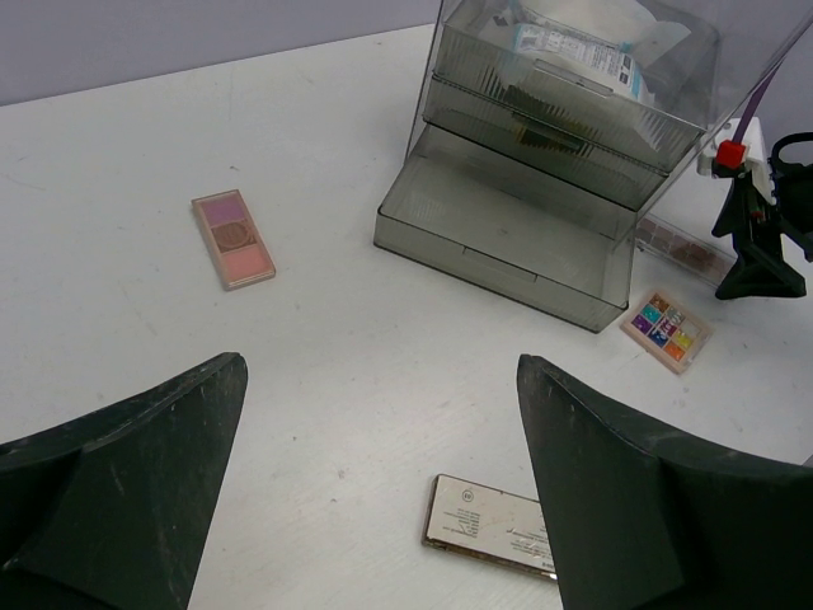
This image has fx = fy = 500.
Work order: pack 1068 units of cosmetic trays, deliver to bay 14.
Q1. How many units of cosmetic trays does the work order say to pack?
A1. 1068 units

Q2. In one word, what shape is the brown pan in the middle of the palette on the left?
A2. Round

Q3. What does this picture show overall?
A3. A white table with several makeup palettes and a clear drawer organiser, seen between two dark gripper fingers, with another gripper at the right.

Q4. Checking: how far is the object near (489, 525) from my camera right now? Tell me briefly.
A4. I'd say 36.1 centimetres.

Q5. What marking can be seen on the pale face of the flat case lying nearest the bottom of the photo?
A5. It has small lines of dark printed text.

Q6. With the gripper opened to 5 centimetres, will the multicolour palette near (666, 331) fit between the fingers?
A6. No.

